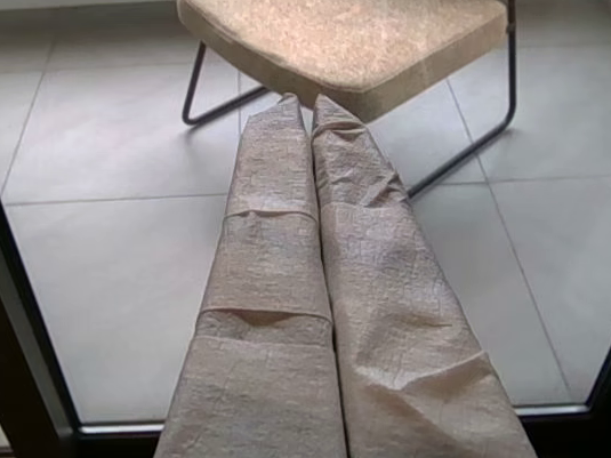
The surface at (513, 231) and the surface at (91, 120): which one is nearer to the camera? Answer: the surface at (513, 231)
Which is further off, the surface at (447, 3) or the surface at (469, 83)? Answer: the surface at (469, 83)
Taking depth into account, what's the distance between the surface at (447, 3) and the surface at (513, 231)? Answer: about 0.49m
